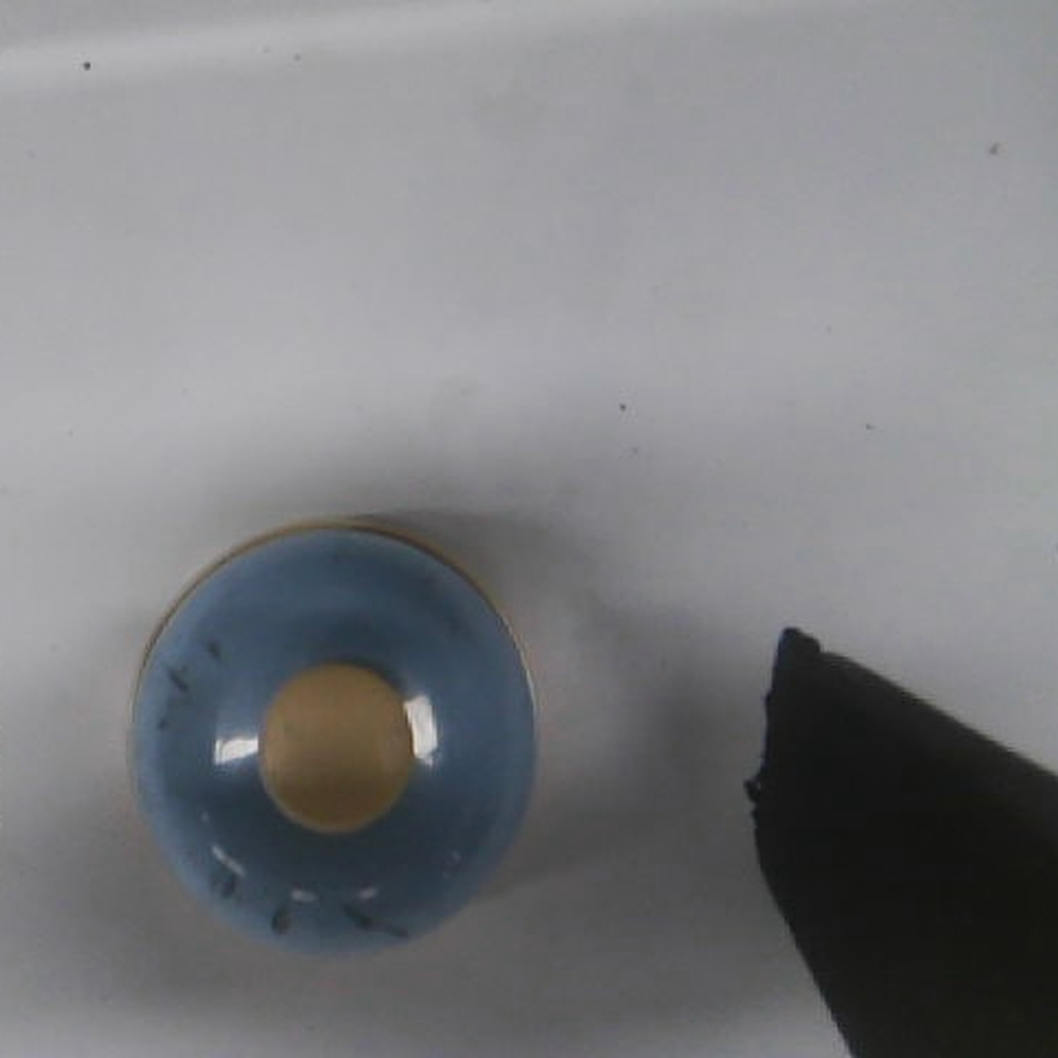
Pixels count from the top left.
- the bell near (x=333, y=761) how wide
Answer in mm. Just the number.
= 56
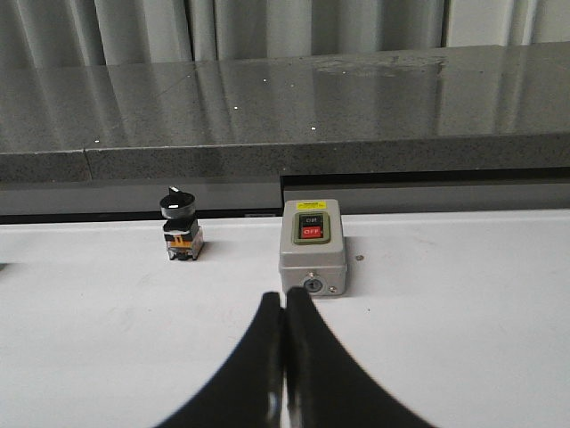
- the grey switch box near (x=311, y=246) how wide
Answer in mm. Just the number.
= 57
